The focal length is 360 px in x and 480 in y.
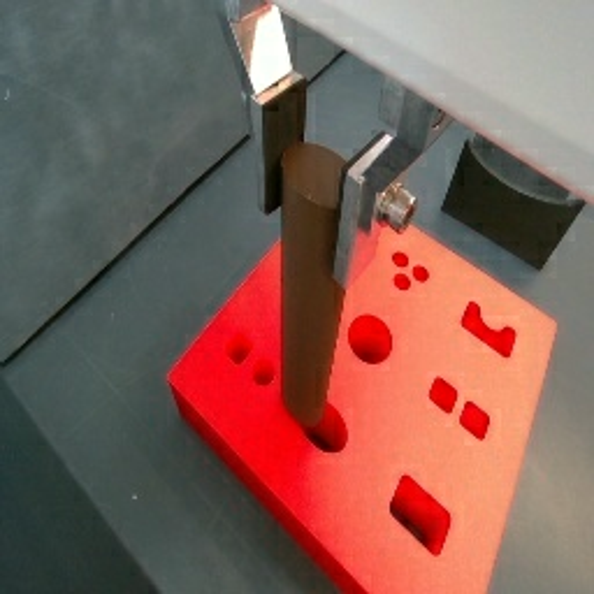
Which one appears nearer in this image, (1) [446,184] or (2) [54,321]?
(2) [54,321]

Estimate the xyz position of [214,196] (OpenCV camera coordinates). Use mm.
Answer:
(-90, -92, 433)

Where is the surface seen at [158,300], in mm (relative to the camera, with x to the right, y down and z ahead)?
(-130, 1, 360)

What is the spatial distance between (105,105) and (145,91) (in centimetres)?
4.5

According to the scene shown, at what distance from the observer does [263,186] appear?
0.147 m

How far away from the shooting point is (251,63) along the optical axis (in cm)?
12.3

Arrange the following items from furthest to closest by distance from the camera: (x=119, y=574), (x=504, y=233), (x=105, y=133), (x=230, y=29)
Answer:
(x=504, y=233) > (x=105, y=133) > (x=119, y=574) > (x=230, y=29)

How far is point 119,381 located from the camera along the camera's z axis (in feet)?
1.044

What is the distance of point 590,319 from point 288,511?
1.143 feet

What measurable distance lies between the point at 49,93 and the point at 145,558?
32.0 cm

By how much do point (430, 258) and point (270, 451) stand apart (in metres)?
0.197

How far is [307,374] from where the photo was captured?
20.9cm

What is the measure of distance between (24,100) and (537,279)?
1.732 ft

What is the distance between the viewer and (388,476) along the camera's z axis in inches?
9.51

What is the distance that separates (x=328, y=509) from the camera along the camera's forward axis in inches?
9.10

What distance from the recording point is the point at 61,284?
13.55 inches

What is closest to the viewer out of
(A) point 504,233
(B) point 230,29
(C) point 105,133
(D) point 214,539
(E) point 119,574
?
(B) point 230,29

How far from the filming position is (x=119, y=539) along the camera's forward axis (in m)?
0.261

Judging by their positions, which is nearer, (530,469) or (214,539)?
(214,539)

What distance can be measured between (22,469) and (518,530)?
36.9 cm

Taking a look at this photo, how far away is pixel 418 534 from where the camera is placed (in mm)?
265

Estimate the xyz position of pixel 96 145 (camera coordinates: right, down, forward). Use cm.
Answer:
(-19.6, -11.7, 36.4)

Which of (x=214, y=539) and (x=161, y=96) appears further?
(x=161, y=96)
